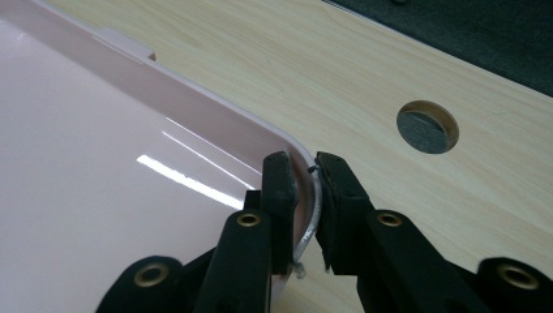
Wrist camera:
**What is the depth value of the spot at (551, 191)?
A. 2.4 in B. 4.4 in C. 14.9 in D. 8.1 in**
D.

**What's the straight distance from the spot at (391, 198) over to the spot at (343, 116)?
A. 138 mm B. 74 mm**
B.

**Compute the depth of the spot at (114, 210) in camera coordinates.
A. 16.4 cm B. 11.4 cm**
A.

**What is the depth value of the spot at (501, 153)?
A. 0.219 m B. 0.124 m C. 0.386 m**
A.

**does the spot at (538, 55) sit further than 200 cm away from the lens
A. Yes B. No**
B.

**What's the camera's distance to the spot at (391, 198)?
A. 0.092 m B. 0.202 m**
B.

